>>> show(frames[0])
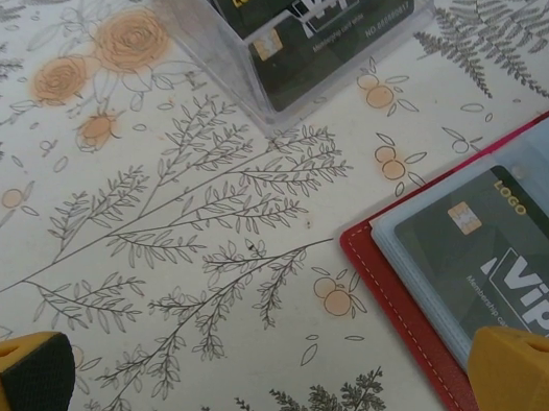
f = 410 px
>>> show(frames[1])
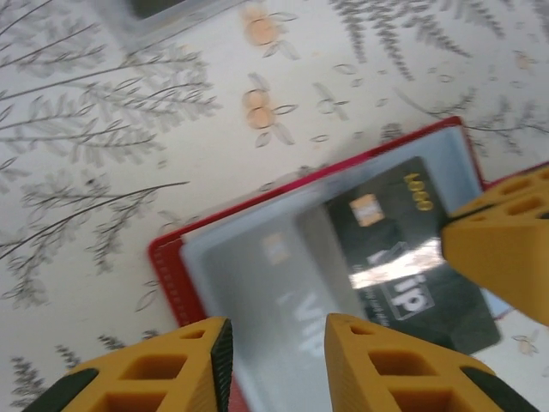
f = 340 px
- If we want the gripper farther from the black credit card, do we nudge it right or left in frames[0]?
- left
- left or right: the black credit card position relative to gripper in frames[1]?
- right
